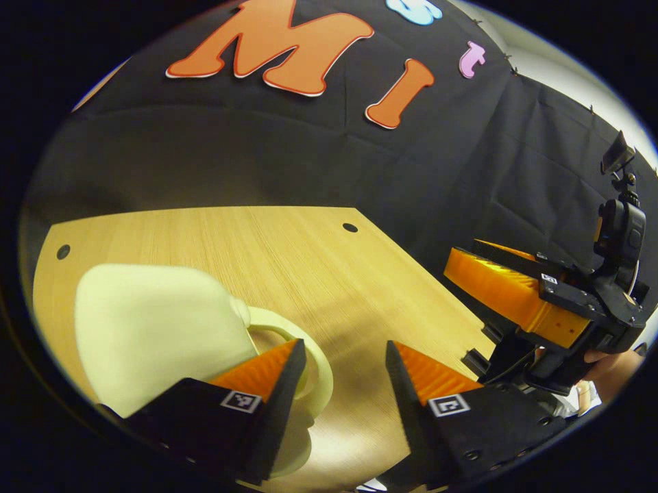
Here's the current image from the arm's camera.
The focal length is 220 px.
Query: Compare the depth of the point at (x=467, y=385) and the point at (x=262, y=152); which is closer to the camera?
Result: It looks like the point at (x=467, y=385) is nearer.
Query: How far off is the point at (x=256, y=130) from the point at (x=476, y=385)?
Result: Around 58.9 cm, point to point.
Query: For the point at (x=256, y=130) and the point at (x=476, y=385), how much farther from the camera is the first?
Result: Looks like 37.0 cm.
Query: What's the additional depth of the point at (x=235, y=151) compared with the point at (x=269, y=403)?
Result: The point at (x=235, y=151) is farther by 39.0 cm.
